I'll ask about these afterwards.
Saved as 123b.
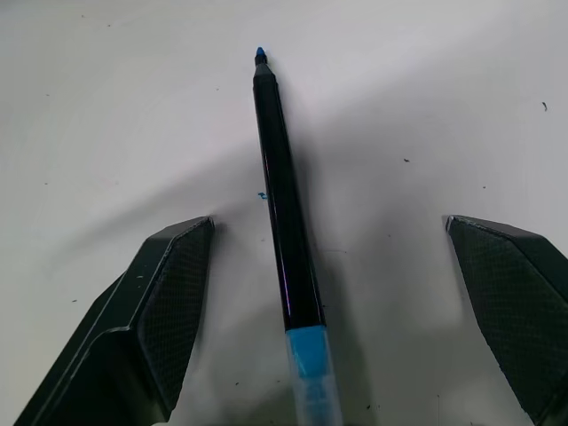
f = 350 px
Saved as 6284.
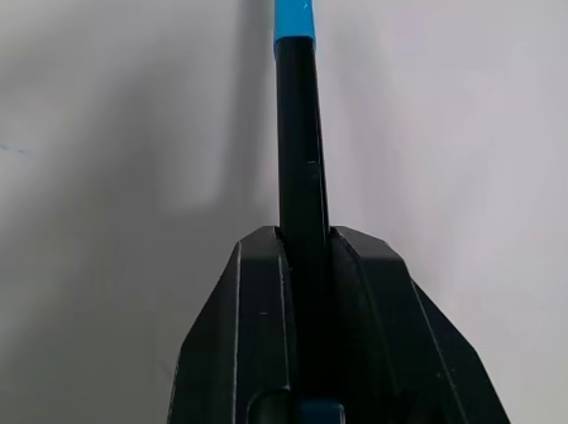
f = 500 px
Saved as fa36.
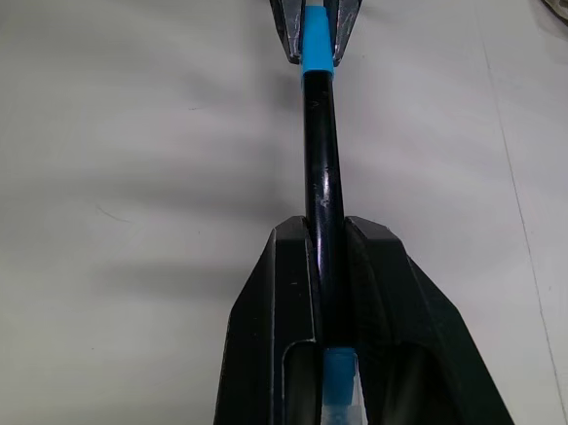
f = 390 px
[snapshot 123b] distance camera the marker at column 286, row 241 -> About 4 inches.
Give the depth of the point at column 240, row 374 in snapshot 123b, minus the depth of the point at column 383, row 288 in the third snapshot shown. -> 1 inch.
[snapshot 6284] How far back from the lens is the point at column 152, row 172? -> About 5 inches.
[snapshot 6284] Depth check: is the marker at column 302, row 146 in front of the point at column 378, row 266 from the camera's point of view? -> No.
